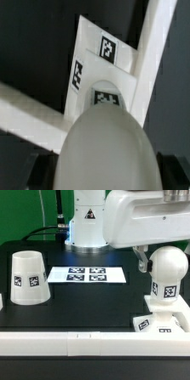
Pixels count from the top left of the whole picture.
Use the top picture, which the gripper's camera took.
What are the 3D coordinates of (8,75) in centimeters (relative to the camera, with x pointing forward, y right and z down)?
(19.3, -12.6, -1.5)

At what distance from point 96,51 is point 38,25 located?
0.271 feet

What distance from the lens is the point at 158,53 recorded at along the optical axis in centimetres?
16.6

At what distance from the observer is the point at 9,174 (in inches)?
8.59

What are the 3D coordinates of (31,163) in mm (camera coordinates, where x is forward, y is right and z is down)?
(80, -38, 23)

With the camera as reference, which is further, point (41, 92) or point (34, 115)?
point (41, 92)

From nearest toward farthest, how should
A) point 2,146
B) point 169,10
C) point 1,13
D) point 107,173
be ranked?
point 107,173, point 169,10, point 1,13, point 2,146

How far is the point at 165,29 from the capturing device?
0.529ft

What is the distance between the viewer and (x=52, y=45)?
0.189 metres

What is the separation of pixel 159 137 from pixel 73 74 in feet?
0.496

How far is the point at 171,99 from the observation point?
211 mm

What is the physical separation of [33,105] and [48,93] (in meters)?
0.023

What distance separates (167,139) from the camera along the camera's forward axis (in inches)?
8.73

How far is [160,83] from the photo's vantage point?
206 mm

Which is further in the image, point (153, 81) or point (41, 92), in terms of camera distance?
point (41, 92)

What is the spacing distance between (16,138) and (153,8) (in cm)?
22.2

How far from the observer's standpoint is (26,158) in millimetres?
215
